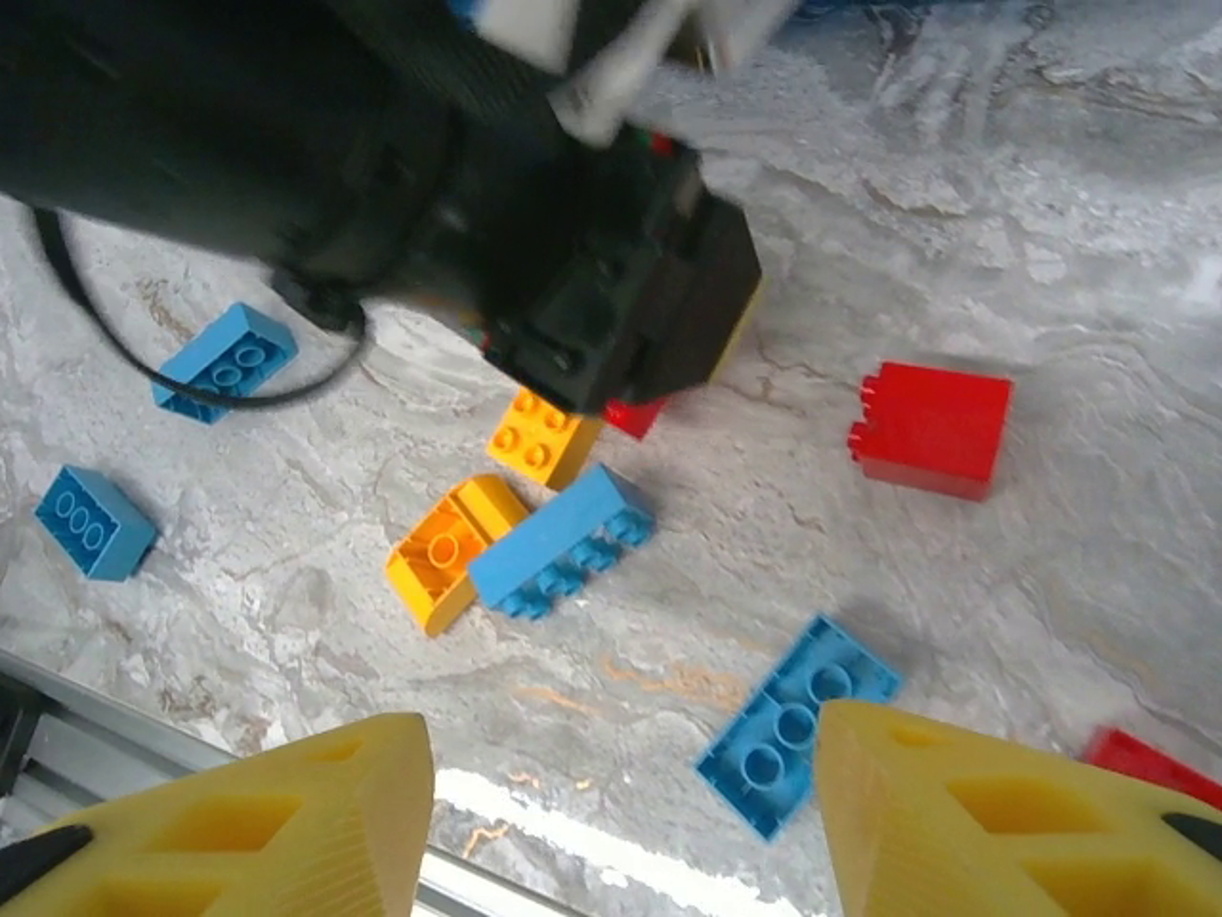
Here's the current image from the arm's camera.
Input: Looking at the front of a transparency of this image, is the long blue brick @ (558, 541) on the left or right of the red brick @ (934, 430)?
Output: left
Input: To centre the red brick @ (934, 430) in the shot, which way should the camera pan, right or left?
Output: right
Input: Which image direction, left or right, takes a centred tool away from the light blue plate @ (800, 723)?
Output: left
